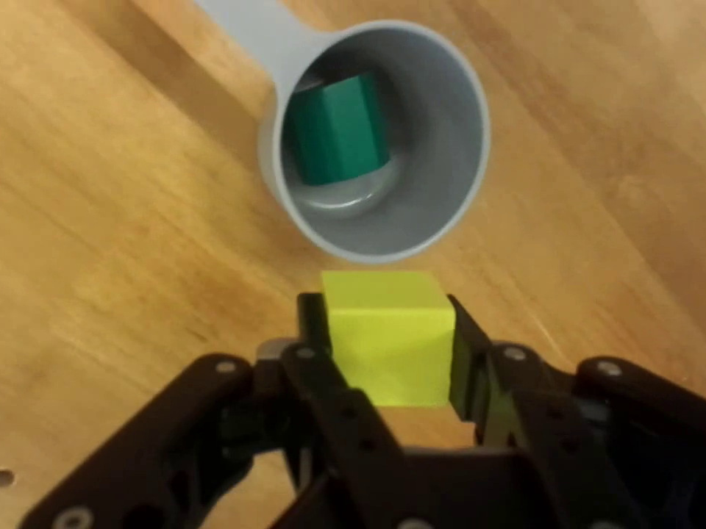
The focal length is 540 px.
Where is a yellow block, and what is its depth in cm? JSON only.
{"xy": [391, 359], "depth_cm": 14.7}
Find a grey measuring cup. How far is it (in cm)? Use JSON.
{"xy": [457, 169], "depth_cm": 22.4}
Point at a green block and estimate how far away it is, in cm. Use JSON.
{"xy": [340, 131], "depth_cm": 21.3}
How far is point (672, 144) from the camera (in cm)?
30.3
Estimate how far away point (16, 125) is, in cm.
21.9
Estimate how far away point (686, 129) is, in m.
0.303
